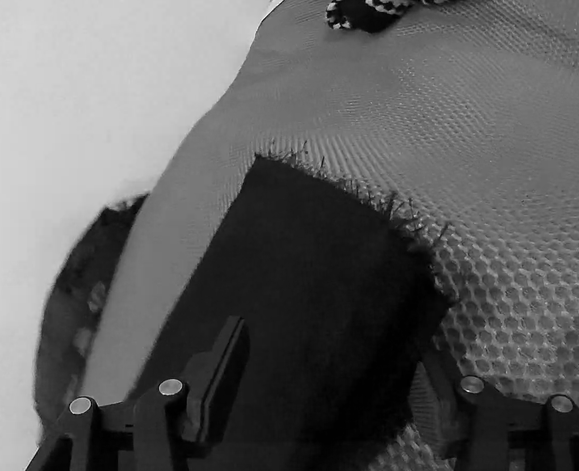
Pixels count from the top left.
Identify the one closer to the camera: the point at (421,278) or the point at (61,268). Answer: The point at (421,278).
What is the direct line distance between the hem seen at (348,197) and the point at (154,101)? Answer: The distance is about 50.7 centimeters.
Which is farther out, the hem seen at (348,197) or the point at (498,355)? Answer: The hem seen at (348,197), it's more distant.
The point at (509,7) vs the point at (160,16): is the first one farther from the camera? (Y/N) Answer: N
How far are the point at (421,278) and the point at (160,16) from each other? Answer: 60.3 centimeters or so.
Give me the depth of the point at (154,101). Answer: Its depth is about 51.8 centimeters.
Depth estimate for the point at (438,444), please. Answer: Depth: 5.8 centimeters.
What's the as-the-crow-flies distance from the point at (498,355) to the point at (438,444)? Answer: Estimated: 4.8 centimeters.
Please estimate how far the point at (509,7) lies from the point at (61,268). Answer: Around 77.7 centimeters, point to point.
